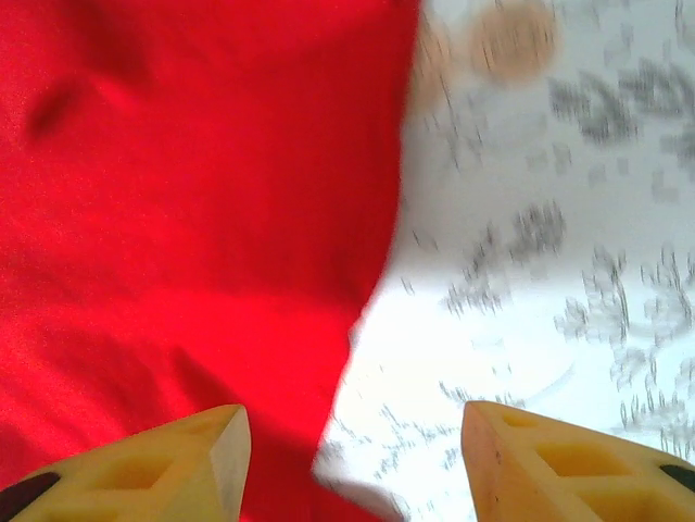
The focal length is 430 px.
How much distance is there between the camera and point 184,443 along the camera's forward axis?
72mm

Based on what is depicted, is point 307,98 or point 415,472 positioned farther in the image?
point 415,472

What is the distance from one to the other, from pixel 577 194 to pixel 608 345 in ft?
0.187

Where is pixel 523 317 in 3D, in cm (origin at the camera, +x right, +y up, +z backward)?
(6.4, -2.1, -15.5)

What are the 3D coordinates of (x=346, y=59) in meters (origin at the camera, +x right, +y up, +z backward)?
(-0.001, 0.069, -0.145)

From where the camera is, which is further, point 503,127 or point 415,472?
point 415,472

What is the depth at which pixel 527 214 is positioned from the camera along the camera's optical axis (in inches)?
5.89

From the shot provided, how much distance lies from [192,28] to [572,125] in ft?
0.448

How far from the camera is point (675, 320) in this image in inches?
5.95

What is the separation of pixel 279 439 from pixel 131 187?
111 millimetres

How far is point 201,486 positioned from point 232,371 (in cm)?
10.0

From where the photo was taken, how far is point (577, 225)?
149 millimetres

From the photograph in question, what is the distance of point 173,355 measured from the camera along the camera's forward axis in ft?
0.538

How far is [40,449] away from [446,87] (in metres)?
0.213

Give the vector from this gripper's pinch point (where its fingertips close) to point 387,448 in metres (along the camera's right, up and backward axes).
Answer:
(0.013, -0.039, -0.074)

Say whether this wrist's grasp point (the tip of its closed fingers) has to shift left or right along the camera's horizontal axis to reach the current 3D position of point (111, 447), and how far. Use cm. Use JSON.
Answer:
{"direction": "left", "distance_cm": 4.2}

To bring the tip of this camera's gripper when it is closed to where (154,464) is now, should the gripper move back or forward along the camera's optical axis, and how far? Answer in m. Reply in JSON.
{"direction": "back", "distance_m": 0.023}

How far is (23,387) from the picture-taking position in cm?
16.9

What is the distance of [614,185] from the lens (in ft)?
0.479

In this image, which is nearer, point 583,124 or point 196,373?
point 583,124

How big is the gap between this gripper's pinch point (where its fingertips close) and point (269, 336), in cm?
7.5

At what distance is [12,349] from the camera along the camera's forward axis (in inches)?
6.55

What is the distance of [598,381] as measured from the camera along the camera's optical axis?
15.7 cm

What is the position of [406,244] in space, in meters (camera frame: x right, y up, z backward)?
(0.020, 0.006, -0.155)
